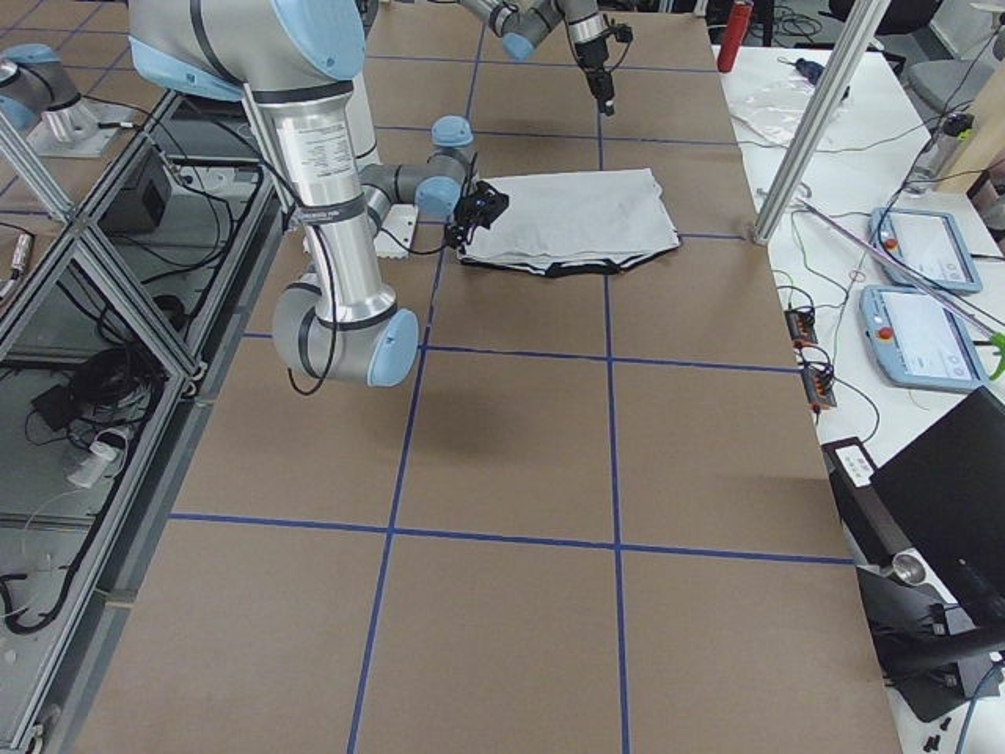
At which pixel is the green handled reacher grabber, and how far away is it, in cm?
(870, 250), 153.9 cm
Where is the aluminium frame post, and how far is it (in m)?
(862, 29), 1.015 m
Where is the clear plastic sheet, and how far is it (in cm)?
(776, 107), 197.0 cm
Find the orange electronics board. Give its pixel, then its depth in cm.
(801, 329), 138.1 cm
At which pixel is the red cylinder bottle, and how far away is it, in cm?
(737, 25), 197.7 cm
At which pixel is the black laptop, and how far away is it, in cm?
(946, 487), 86.7 cm
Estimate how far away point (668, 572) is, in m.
0.983
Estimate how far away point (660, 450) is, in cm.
111.8
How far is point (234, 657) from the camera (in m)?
0.909
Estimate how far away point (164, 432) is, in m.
1.988
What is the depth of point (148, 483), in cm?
193.0
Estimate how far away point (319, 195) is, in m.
0.708
